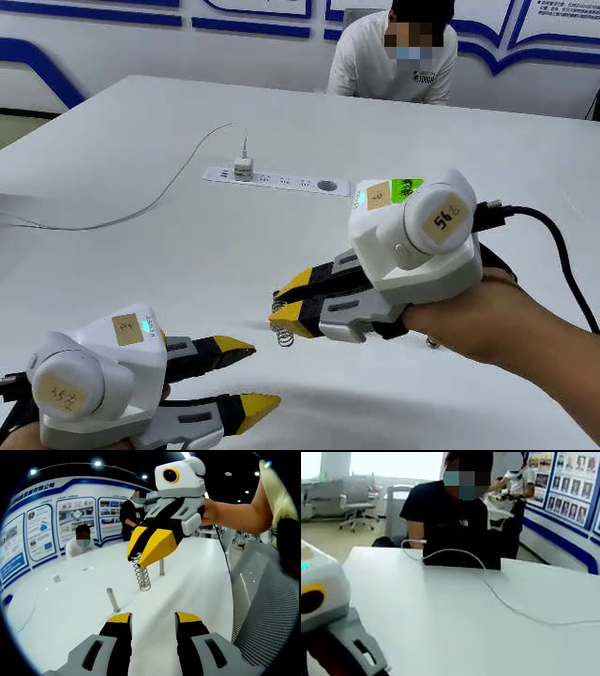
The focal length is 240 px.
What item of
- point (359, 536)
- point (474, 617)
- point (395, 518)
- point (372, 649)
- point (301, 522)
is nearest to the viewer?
point (372, 649)

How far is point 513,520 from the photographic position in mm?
2397

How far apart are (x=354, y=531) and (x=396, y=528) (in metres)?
2.637

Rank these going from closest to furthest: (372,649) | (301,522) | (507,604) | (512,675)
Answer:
(372,649) → (512,675) → (507,604) → (301,522)

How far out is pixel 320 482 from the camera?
375.4cm

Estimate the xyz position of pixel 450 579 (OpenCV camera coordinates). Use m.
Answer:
(0.000, 0.038, 0.574)

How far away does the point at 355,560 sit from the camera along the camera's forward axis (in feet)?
1.987

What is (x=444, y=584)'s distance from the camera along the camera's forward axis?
0.549 metres

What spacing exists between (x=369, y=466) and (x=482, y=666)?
14.767 feet

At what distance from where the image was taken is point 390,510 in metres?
1.323

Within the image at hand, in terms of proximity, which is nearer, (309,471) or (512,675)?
(512,675)

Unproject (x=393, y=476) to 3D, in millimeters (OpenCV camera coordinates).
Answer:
(-1012, -1703, 4203)

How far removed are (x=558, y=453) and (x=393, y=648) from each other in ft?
12.785

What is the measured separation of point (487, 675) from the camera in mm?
302

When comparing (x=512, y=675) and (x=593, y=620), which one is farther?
(x=593, y=620)

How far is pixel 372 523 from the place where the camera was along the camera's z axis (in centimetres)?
407.7

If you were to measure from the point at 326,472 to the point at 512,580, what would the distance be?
14.720 ft

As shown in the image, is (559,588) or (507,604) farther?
(559,588)

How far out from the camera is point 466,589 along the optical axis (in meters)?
0.538

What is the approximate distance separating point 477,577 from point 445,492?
1.598 ft

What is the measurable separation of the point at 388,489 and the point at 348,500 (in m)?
3.011

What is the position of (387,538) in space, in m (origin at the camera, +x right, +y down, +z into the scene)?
(-0.349, -0.154, 1.305)

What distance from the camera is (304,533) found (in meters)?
3.384
